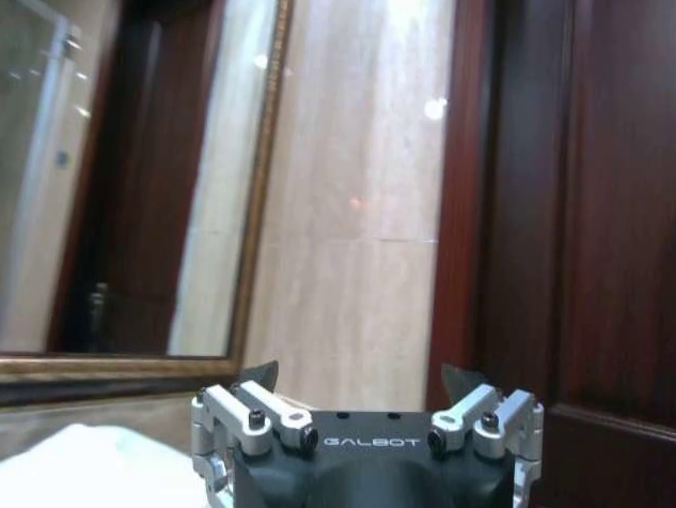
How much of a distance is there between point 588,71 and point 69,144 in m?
1.846

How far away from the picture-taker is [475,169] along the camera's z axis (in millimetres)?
637

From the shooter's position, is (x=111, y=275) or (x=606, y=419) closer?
(x=606, y=419)

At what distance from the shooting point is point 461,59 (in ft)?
2.221

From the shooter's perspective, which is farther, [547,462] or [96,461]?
[547,462]

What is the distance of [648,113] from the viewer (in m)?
0.613

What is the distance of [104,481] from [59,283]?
3.761 feet

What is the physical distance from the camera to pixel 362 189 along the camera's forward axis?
2.588 ft

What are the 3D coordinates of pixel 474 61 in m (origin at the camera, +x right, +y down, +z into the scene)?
(0.261, -0.275, 0.664)

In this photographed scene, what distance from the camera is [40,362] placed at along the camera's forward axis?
0.439 metres

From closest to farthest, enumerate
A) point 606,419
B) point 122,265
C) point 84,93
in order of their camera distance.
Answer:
point 606,419, point 122,265, point 84,93

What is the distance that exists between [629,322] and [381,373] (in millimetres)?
431

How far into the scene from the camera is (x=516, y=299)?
675mm

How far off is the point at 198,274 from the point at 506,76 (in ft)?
2.849

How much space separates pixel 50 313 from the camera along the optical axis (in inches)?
51.50

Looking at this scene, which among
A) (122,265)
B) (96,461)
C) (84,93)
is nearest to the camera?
(96,461)

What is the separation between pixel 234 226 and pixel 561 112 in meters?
0.791

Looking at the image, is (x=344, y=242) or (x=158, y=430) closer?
(x=158, y=430)

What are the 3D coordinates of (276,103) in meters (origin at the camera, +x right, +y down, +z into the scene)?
(-0.140, -0.257, 0.799)

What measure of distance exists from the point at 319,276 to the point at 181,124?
0.828 meters

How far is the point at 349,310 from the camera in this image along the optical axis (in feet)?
2.471

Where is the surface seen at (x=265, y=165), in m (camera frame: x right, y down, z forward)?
(-0.161, -0.147, 0.779)

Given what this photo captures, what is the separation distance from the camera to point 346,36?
0.889 metres
